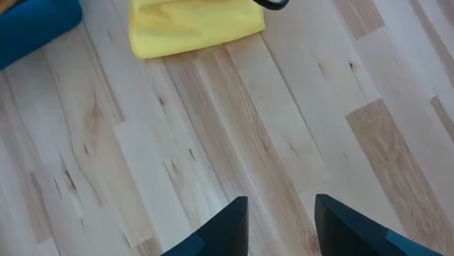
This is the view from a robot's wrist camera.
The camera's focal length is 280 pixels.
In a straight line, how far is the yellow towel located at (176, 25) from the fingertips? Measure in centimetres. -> 30.5
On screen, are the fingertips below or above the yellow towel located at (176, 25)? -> below
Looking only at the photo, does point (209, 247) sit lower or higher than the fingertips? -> lower
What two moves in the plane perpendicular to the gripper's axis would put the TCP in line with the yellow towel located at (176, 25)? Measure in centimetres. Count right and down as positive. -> [-10.3, -9.1]
